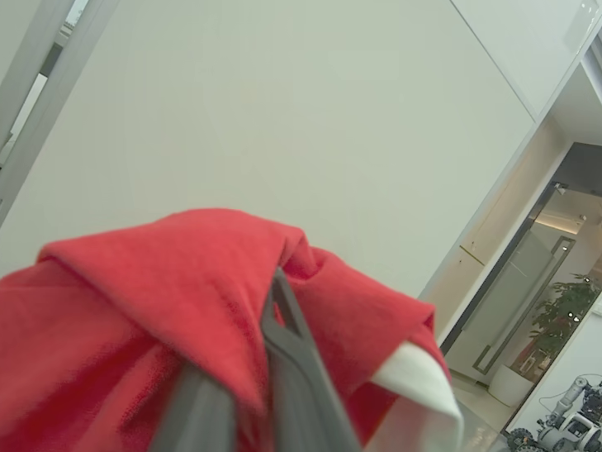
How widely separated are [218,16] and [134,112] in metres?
0.209

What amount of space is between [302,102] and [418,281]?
1.992ft

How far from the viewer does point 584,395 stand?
3036mm

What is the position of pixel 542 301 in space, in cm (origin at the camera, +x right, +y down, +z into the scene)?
(247.3, 78.6, 453.2)

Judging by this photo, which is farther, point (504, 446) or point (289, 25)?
point (504, 446)

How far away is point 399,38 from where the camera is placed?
0.854 m

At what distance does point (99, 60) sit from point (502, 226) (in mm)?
4198

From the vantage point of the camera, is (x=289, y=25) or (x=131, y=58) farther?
(x=289, y=25)

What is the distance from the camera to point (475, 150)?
1.084 meters

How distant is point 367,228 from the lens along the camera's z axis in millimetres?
978

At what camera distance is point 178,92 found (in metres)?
0.657

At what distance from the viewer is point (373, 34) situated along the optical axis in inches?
32.24

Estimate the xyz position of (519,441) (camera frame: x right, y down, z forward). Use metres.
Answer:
(1.532, 1.529, 3.014)

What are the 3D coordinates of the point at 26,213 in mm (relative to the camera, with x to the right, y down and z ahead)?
(-437, -21, 586)

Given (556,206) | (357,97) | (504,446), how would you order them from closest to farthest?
(357,97)
(504,446)
(556,206)

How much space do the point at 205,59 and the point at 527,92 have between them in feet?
2.800

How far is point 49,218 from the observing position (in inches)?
23.91

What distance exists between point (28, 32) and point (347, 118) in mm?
578

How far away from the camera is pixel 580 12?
3.687ft

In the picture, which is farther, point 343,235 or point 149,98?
point 343,235

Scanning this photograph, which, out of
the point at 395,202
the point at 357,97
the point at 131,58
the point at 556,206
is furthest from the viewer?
the point at 556,206

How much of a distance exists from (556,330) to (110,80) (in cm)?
478.3

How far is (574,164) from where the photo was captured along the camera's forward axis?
427.6 centimetres
